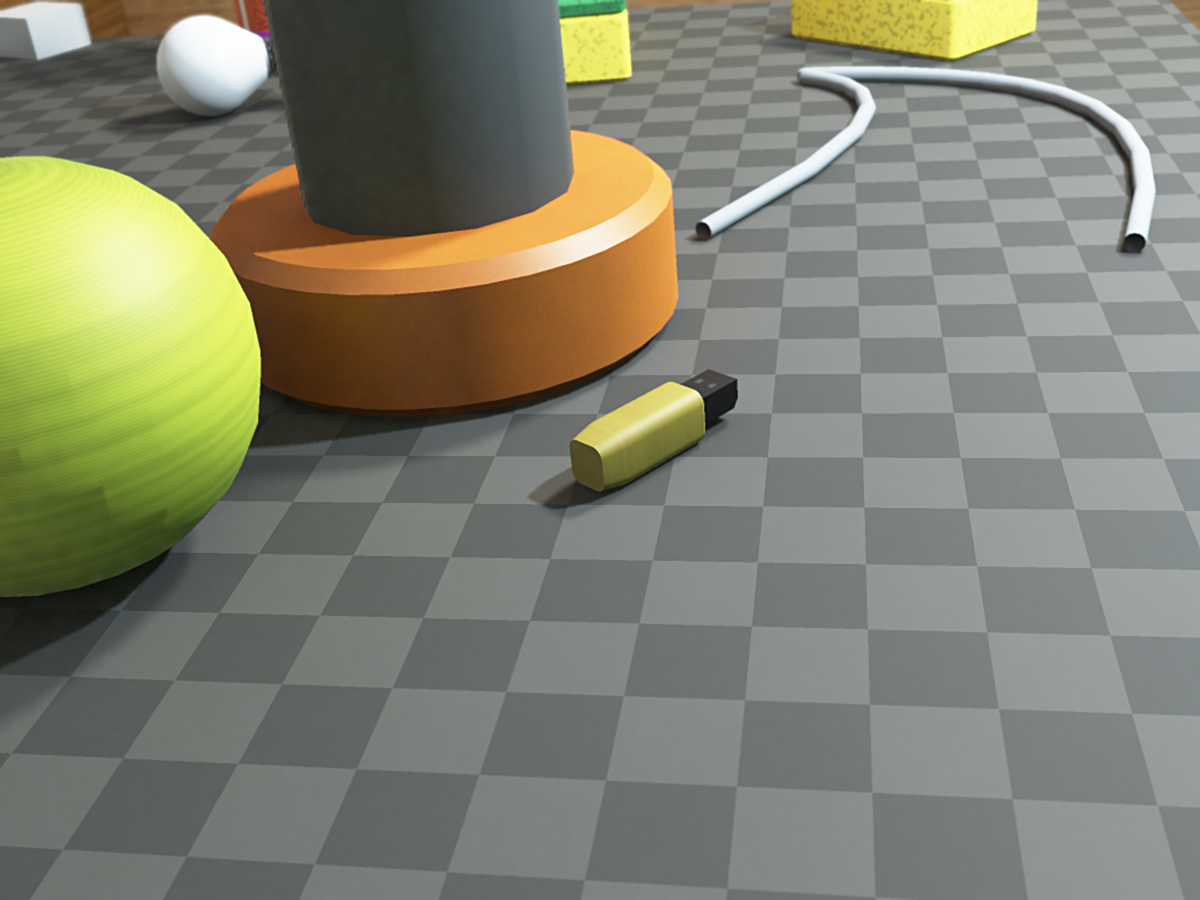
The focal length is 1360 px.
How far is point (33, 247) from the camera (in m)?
0.213
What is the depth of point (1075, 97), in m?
0.456
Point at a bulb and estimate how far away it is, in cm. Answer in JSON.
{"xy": [213, 65], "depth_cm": 52.7}
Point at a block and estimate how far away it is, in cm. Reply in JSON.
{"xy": [42, 30], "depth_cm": 68.0}
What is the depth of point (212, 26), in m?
0.531
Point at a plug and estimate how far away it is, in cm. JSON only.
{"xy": [650, 430], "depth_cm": 26.5}
